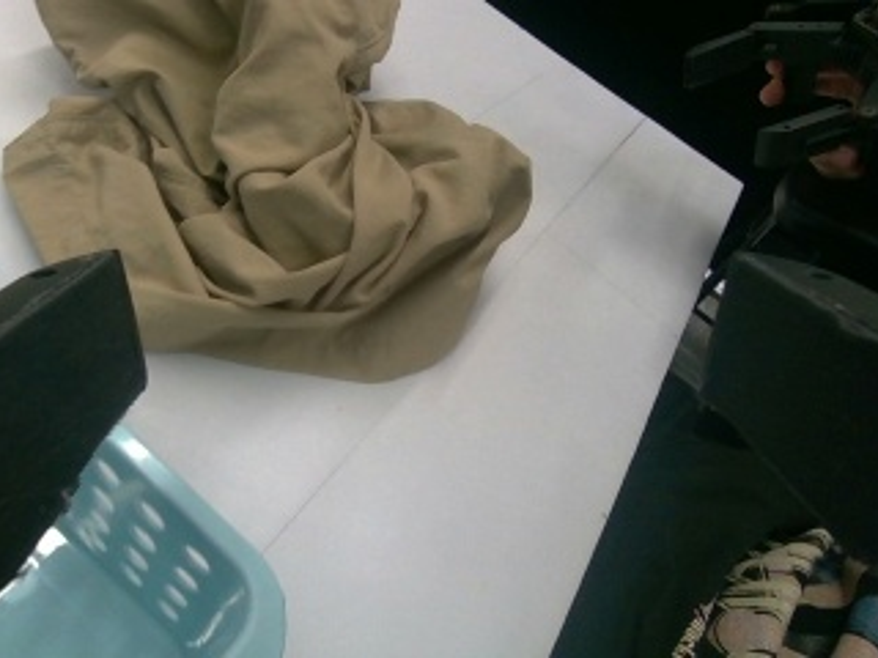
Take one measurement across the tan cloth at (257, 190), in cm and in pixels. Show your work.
Real size ≈ 21.5 cm
Opposite edges: (9, 190), (528, 190)
Size in pixels = 528 - 9 = 519 px
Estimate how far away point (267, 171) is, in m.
0.23
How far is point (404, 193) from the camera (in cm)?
23.4
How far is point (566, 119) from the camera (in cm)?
49.2
